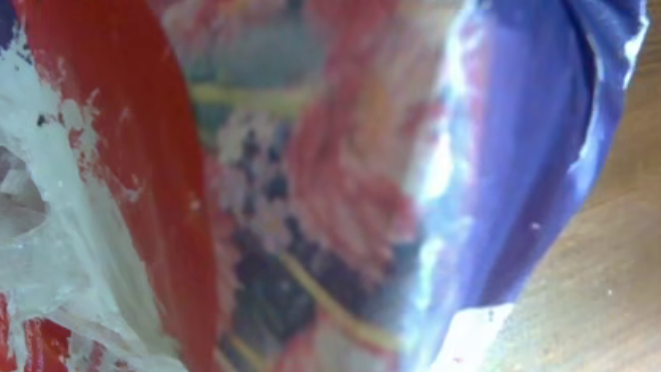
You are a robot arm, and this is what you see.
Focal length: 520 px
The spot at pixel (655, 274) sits 40 centimetres from the camera.
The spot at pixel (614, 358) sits 42 centimetres from the camera.
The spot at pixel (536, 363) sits 37 centimetres from the camera.
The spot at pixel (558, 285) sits 35 centimetres from the camera.
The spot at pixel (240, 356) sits 6 centimetres from the camera.
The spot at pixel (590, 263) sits 36 centimetres from the camera.
